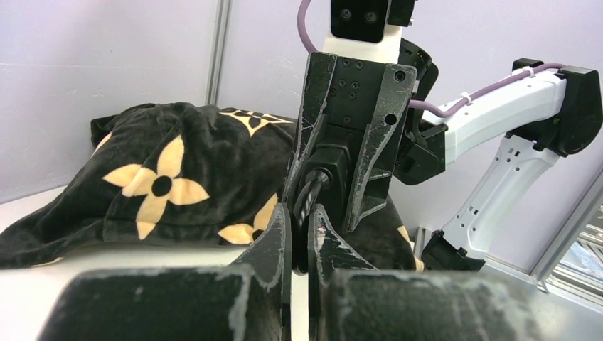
Between the spot at (467, 35) and the spot at (45, 110), what's the distance? I need it in centimeters. Leave out the unit. Answer: 89.7
Taking depth into account, what's the distance between the spot at (153, 200) and the spot at (190, 20)? I need it in centimeters. Leave out the unit. Answer: 55.3
Determine whether the spot at (6, 170) or the spot at (467, 35) is closer to the camera. Answer: spot at (6, 170)
